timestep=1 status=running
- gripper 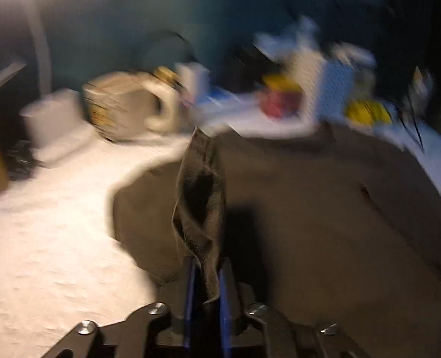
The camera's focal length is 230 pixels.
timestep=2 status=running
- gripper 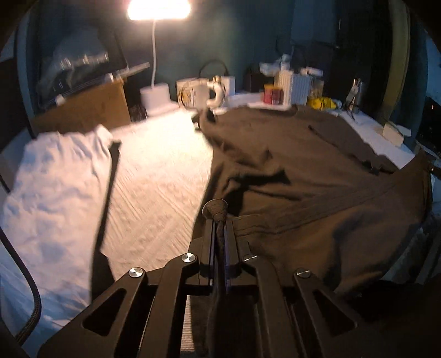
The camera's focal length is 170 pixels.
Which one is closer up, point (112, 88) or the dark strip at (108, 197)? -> I'd say the dark strip at (108, 197).
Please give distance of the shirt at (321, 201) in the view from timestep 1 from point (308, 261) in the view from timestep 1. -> That's roughly 3 inches.
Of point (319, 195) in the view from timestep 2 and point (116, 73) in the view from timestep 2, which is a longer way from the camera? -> I think point (116, 73) in the view from timestep 2.
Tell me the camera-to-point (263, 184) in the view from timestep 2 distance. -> About 8 inches.
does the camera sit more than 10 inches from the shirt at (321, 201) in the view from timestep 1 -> no
